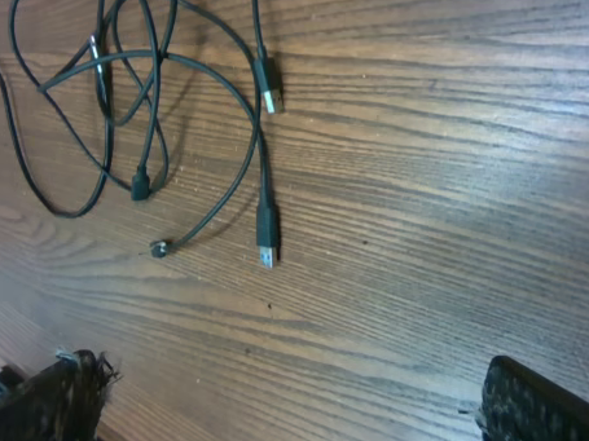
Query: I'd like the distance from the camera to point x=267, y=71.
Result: 24.0 centimetres.
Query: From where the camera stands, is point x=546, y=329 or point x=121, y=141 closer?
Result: Point x=546, y=329.
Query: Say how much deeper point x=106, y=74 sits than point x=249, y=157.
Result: 8.8 centimetres.
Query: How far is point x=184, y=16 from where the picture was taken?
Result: 28.5 centimetres.
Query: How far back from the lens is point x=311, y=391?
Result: 26.4 centimetres.
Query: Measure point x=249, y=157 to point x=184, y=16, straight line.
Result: 11.7 centimetres.
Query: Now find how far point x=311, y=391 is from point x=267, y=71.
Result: 19.6 centimetres.
